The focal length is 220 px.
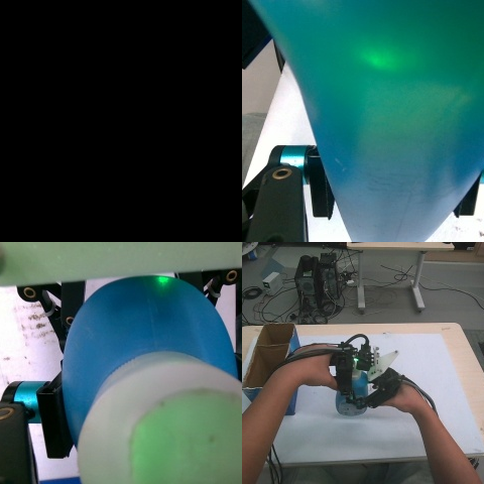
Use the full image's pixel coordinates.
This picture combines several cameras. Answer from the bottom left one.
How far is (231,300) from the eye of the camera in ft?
0.84

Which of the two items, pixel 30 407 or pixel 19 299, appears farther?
pixel 19 299

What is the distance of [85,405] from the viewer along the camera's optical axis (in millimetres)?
76

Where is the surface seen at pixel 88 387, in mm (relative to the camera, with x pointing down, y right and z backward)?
(8, -11, -75)

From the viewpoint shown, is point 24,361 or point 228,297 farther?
point 24,361

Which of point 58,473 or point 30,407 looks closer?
point 30,407

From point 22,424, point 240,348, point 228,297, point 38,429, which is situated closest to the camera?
point 22,424

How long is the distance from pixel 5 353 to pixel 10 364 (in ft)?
0.05

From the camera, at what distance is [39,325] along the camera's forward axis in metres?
0.27

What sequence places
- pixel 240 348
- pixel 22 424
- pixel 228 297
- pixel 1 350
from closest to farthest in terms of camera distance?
1. pixel 22 424
2. pixel 228 297
3. pixel 1 350
4. pixel 240 348

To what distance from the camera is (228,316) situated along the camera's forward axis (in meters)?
0.26

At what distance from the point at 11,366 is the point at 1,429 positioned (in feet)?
0.80

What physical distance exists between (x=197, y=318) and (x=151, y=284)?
21 mm

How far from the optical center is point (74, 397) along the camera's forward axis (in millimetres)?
79

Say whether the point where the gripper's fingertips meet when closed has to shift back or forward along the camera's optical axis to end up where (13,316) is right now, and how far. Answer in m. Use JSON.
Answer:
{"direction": "forward", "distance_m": 0.159}

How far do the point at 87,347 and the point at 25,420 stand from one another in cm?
3.1

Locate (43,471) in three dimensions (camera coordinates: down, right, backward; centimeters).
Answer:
(15.3, -10.8, -31.7)

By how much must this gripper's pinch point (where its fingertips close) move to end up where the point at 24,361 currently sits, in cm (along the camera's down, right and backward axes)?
(-0.9, -13.8, -17.1)

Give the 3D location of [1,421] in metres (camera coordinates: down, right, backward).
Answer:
(0.018, -0.036, -0.069)

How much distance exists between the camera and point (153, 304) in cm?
7.6

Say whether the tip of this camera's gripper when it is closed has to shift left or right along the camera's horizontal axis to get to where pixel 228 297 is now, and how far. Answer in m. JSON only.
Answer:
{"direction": "right", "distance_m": 0.111}

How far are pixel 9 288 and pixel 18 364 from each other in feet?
0.30

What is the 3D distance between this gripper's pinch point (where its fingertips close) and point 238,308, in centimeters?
37.0

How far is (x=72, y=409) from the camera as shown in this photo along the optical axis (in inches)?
3.18

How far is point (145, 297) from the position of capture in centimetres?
7.8

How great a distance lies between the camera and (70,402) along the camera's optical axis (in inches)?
3.20
